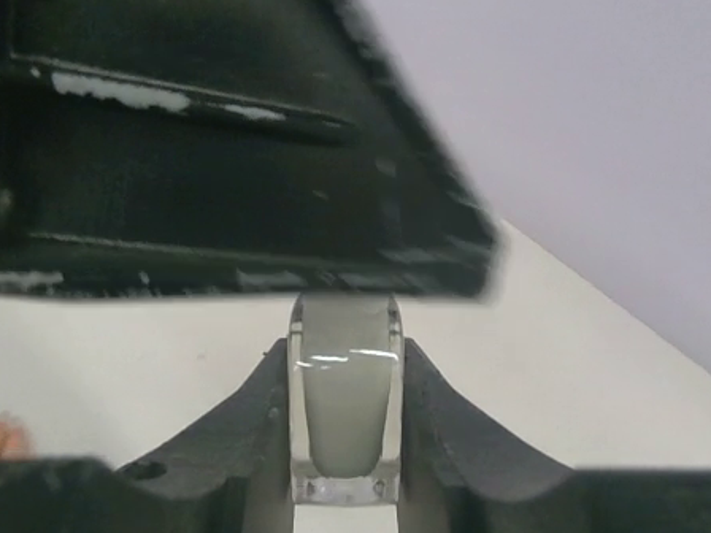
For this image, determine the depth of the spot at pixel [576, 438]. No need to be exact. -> ~59 centimetres
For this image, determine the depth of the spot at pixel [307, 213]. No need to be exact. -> ~9 centimetres
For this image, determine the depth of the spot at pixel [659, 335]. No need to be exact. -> ~71 centimetres
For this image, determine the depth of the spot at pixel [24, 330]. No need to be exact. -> ~53 centimetres
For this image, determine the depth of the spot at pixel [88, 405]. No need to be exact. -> ~50 centimetres
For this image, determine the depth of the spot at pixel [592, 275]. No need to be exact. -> ~74 centimetres
